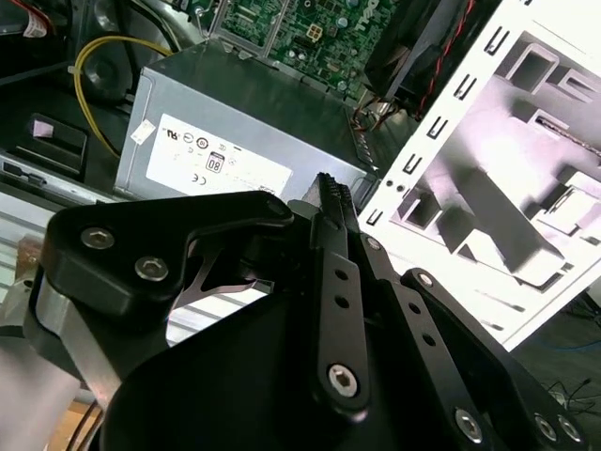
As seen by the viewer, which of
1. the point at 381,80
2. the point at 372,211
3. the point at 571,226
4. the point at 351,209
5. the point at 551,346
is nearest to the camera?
the point at 351,209

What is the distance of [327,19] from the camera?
299mm

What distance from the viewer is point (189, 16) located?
0.308m

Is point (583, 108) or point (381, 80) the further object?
point (583, 108)

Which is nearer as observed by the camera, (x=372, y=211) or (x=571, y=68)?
(x=372, y=211)

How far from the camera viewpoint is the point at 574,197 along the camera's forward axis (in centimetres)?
37.2

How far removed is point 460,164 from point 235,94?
25.4cm

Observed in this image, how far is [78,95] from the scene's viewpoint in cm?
26.5

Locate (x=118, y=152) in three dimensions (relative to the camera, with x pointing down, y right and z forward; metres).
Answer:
(-0.054, -0.138, 0.282)

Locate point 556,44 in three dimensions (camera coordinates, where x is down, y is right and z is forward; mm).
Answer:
(-151, 216, 310)

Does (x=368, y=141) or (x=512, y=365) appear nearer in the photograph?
(x=512, y=365)

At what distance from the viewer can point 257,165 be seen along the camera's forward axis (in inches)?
8.52

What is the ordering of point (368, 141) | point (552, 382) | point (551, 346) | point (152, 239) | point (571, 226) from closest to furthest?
1. point (152, 239)
2. point (368, 141)
3. point (571, 226)
4. point (551, 346)
5. point (552, 382)

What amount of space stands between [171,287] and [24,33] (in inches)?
11.23

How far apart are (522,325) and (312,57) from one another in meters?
0.443

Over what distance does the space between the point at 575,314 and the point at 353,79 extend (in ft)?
6.004

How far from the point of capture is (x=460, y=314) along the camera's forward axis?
105 millimetres

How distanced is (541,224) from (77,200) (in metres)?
0.435

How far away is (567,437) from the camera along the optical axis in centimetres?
7.4

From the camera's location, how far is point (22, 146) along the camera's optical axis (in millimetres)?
215

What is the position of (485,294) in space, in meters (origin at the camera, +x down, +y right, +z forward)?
(0.091, 0.238, 0.472)

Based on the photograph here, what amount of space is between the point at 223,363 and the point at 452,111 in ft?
0.543

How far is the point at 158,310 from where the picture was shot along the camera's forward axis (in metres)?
0.073
